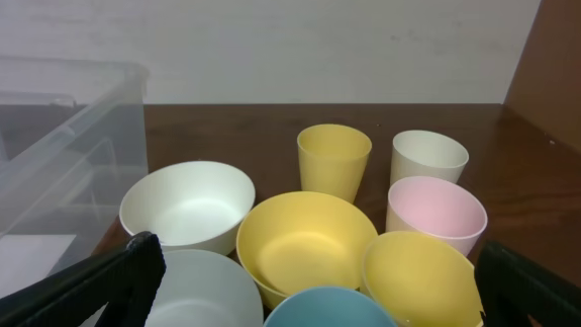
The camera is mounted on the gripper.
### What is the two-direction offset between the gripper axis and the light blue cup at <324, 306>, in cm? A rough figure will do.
Go 1 cm right and 10 cm down.

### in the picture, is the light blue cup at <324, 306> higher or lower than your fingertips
In the picture, the light blue cup at <324, 306> appears lower than the fingertips.

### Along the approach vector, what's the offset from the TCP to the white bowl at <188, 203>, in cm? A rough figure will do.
Still 22 cm.

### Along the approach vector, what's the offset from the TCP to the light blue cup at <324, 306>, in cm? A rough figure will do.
Still 6 cm.

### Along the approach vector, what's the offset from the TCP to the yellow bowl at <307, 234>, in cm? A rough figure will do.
Still 19 cm.

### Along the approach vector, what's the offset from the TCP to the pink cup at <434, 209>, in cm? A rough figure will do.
Still 18 cm.

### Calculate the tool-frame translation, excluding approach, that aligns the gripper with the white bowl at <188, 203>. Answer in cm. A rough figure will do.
Move 14 cm left and 14 cm down.

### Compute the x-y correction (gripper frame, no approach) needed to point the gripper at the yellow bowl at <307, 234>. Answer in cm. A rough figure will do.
Go 1 cm left and 15 cm down.

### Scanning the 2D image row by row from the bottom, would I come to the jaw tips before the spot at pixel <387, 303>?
No.

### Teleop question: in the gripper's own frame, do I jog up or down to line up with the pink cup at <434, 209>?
The gripper should go down.

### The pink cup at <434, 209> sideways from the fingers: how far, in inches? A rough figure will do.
4 in right or so.

